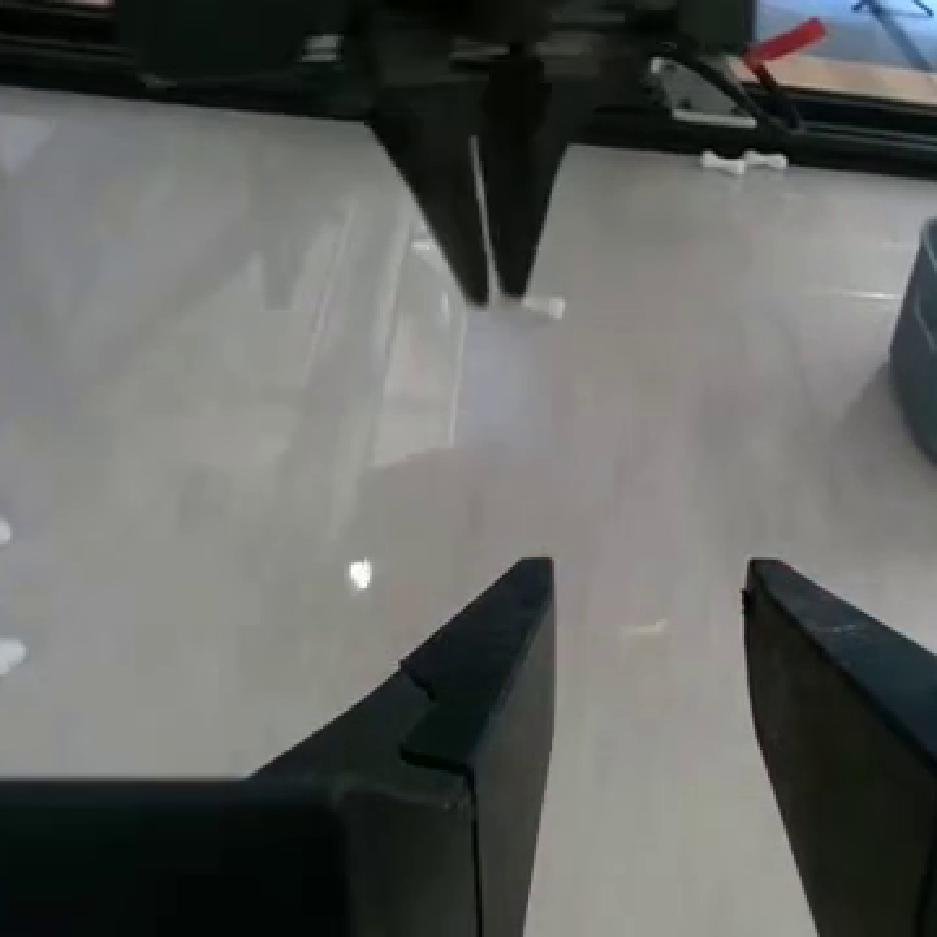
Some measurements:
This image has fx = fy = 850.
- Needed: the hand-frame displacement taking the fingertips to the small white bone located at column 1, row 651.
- left 16.4 centimeters, down 6.8 centimeters, forward 9.2 centimeters
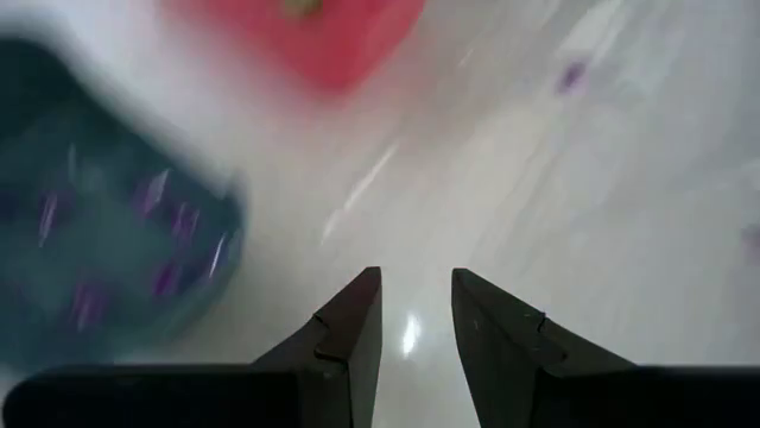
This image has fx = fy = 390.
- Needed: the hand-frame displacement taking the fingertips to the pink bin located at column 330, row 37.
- left 4.7 centimeters, up 8.2 centimeters, forward 19.4 centimeters
